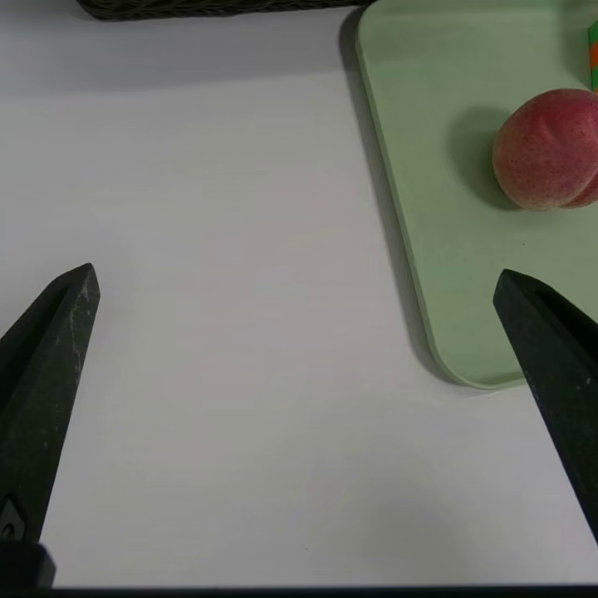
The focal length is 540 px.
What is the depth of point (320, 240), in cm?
32.9
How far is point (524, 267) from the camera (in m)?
0.346
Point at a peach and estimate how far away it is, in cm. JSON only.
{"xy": [563, 139], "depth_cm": 29.6}
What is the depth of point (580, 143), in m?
0.293
